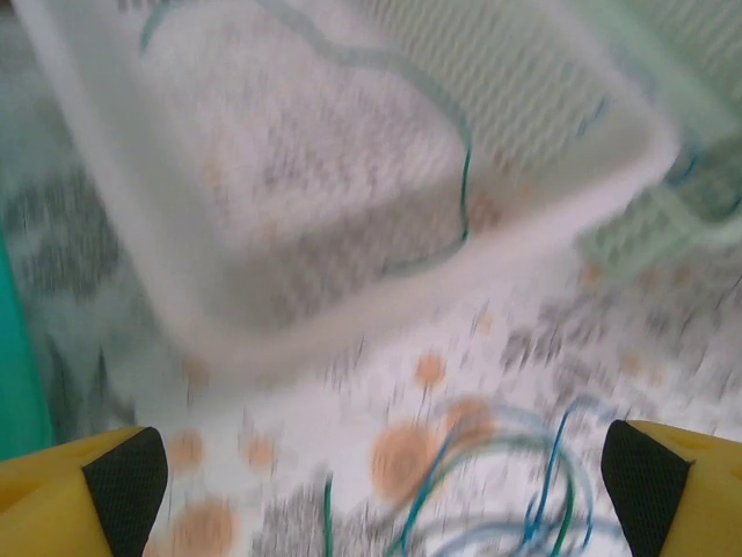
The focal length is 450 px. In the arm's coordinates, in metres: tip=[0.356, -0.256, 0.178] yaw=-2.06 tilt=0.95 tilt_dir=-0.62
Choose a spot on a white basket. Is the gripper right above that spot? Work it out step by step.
White basket: at (558, 165)
Spot straight below the gripper: (327, 489)
Error right in the image ≈ 0.132 m
Error up in the image ≈ 0.182 m
Image right, in the arm's axes = (cos(yaw), sin(yaw)) = (cos(-2.06), sin(-2.06)) = (-0.470, -0.883)
Image up, in the arm's axes = (-sin(yaw), cos(yaw)) = (0.883, -0.470)
Move = error right × image right + error up × image up = 0.132 × (-0.470, -0.883) + 0.182 × (0.883, -0.470) = (0.099, -0.202) m
Goal = tip + move = (0.356, -0.256) + (0.099, -0.202) = (0.455, -0.458) m
Length of the move = √(0.099² + (-0.202)²) = 0.225 m
Lined up (within 0.02 m)? 0.225 ≥ 0.02, so no
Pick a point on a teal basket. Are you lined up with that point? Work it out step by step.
Teal basket: at (27, 434)
Spot straight below the gripper: (327, 489)
Error right in the image ≈ -0.143 m
Error up in the image ≈ 0.021 m
Image right, in the arm's axes = (cos(yaw), sin(yaw)) = (cos(-2.06), sin(-2.06)) = (-0.470, -0.883)
Image up, in the arm's axes = (-sin(yaw), cos(yaw)) = (0.883, -0.470)
Move = error right × image right + error up × image up = -0.143 × (-0.470, -0.883) + 0.021 × (0.883, -0.470) = (0.086, 0.116) m
Goal = tip + move = (0.356, -0.256) + (0.086, 0.116) = (0.442, -0.140) m
Length of the move = √(0.086² + 0.116²) = 0.144 m
Lined up (within 0.02 m)? 0.144 ≥ 0.02, so no
